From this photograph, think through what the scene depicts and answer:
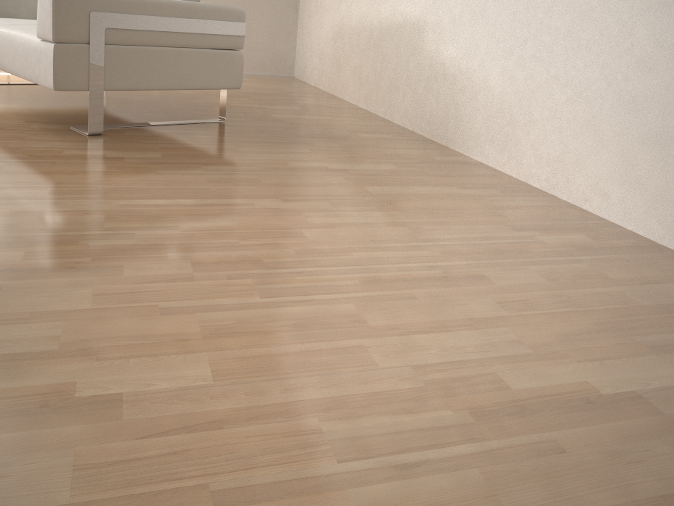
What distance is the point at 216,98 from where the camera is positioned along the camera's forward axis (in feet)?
12.9

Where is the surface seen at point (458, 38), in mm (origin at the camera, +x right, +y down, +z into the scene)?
(578, -1005, 2883)

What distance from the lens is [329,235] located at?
5.56 feet

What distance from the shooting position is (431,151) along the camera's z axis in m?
2.89

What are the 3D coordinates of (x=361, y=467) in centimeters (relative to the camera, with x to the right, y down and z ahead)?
(3, 27, 87)

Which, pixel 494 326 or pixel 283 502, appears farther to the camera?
pixel 494 326

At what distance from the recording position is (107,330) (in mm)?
1136

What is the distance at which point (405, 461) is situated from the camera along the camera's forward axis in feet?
2.93

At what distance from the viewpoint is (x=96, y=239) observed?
1520 mm

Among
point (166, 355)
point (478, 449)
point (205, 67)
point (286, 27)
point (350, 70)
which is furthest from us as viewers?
point (286, 27)

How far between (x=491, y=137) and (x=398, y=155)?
41 centimetres

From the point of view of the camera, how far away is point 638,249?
1.81 meters

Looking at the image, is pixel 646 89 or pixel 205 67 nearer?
pixel 646 89

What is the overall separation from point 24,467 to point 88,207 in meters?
1.03

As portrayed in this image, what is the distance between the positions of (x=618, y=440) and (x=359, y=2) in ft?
12.0

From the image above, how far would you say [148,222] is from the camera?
1.66m

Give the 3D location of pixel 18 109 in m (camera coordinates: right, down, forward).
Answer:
(-1.53, -0.68, 2.97)

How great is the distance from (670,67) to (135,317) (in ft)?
5.22

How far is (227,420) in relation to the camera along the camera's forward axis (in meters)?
0.94

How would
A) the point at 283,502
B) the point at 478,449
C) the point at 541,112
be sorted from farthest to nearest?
the point at 541,112, the point at 478,449, the point at 283,502

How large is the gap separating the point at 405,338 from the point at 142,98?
116 inches

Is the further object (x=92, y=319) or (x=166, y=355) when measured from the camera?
(x=92, y=319)

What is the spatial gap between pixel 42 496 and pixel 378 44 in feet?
11.3
